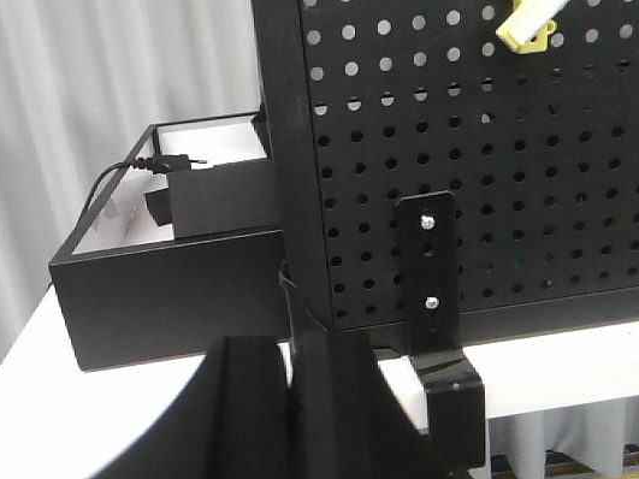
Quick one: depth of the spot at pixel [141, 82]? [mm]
approximately 995 mm

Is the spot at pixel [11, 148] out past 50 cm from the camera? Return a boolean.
true

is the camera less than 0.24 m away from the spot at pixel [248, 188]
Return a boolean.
false

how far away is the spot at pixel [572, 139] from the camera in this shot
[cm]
approximately 30 cm

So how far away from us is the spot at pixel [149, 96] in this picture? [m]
approximately 1.01 m

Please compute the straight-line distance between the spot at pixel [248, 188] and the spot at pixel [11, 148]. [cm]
approximately 82 cm

